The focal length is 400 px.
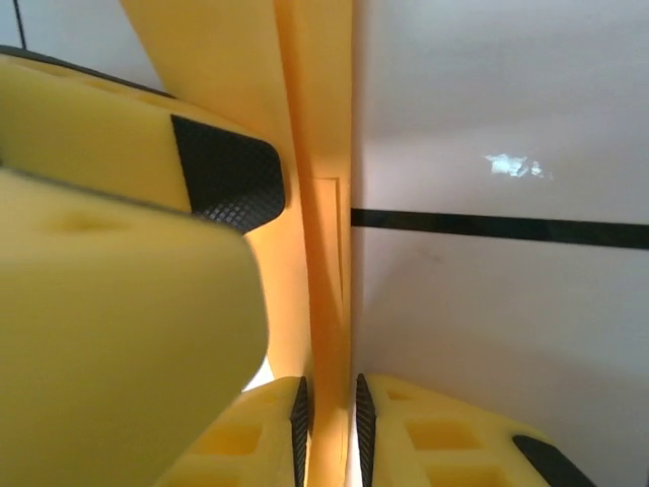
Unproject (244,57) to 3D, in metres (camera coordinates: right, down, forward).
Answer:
(-0.017, -0.042, 0.088)

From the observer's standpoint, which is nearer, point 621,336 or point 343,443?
point 621,336

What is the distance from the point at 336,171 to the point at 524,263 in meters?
0.040

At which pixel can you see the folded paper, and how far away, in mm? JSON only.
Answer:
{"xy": [322, 254], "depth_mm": 89}

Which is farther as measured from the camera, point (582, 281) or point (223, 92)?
point (223, 92)

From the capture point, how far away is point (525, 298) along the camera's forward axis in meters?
0.071

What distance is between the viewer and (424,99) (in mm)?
74

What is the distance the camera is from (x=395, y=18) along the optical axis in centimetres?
7.3

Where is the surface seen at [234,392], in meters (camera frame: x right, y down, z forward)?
(-0.008, 0.014, 0.038)

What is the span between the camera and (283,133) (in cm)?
8.6

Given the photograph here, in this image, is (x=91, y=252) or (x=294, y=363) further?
(x=294, y=363)

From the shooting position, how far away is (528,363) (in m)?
0.074

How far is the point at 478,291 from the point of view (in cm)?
7.6

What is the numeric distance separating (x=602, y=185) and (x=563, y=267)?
0.014 m

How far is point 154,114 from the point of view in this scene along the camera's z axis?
72mm

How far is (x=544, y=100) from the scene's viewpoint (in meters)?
0.063

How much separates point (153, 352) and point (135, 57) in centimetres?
11.5

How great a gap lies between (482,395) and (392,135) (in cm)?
5.5
